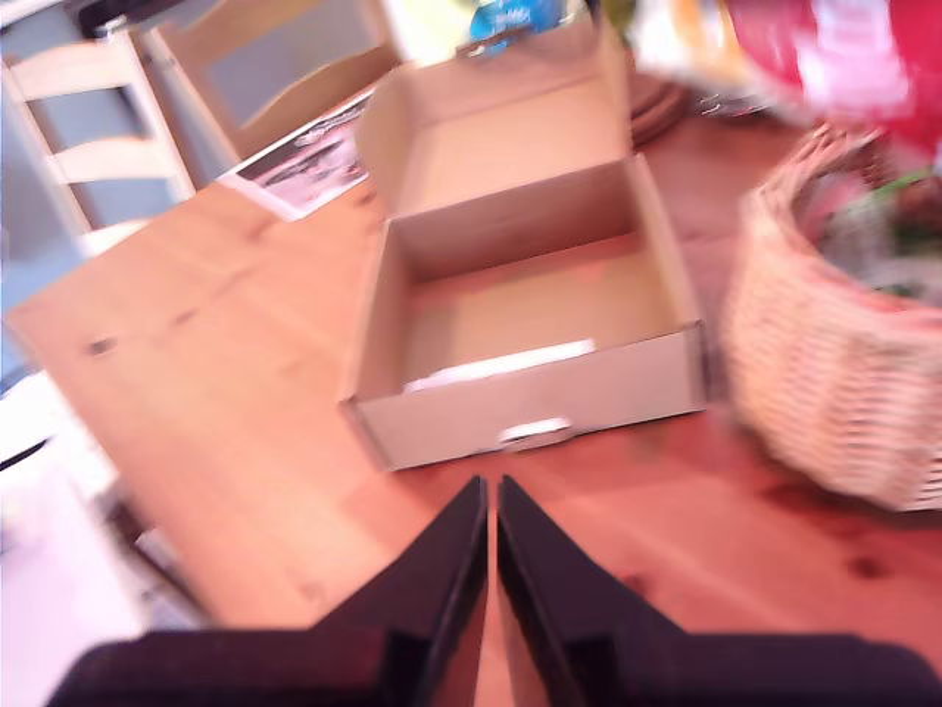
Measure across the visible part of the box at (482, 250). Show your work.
Actual span ~ 20.1 cm
Edge pixels: (369, 276), (662, 211)
Apparent span = sqrt((662 - 369)**2 + (276 - 211)**2) = 300 px
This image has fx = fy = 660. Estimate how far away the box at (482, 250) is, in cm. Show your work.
Distance from the camera = focal length * actual span / apparent span = 660 * 20.1 / 300 = 44.2 cm
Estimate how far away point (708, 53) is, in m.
0.297
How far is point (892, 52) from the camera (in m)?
0.243
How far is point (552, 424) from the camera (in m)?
0.384
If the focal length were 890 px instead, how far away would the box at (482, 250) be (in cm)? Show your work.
Distance from the camera = focal length * actual span / apparent span = 890 * 20.1 / 300 = 59.6 cm
